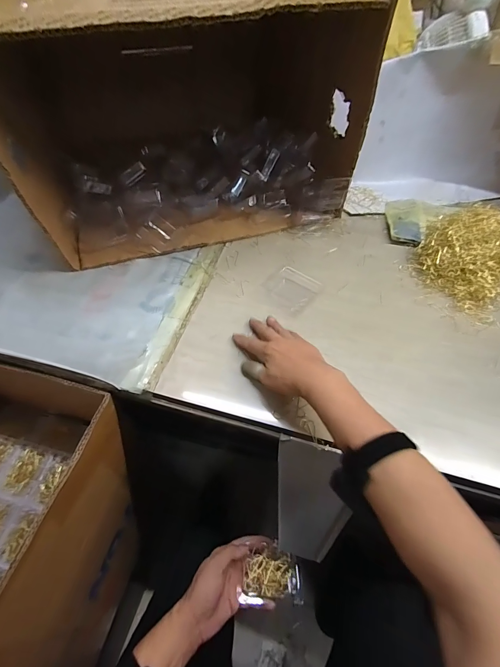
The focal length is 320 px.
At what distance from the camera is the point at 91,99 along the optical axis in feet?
2.126

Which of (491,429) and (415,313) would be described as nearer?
(491,429)

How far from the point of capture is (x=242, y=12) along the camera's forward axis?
36.4 cm

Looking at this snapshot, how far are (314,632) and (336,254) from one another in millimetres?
972

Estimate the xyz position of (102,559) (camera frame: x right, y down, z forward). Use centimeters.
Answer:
(-24.8, 38.1, 53.5)

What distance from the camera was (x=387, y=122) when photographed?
67.9 centimetres

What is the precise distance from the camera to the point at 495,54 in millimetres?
538

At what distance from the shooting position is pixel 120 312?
1.674ft

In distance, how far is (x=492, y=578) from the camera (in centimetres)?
20.9

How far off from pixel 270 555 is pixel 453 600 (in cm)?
29.8

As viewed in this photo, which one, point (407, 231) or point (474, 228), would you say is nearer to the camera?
point (474, 228)

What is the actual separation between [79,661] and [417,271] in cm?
88.6

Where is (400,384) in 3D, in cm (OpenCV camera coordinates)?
(21.1, 7.2, 44.3)

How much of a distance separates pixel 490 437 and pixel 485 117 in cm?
67.2

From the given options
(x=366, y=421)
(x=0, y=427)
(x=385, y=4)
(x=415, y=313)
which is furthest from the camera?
(x=0, y=427)

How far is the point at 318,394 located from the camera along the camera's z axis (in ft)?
1.122

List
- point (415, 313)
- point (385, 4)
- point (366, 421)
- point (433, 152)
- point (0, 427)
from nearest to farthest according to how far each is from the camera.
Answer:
1. point (366, 421)
2. point (385, 4)
3. point (415, 313)
4. point (0, 427)
5. point (433, 152)

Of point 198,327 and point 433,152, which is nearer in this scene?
point 198,327

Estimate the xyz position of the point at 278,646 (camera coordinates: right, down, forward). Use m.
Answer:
(0.073, 0.811, 0.820)

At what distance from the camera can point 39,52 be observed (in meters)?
0.543

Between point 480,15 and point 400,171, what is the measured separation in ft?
1.248

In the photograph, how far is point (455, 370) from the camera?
0.451 meters

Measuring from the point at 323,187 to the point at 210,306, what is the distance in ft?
1.076
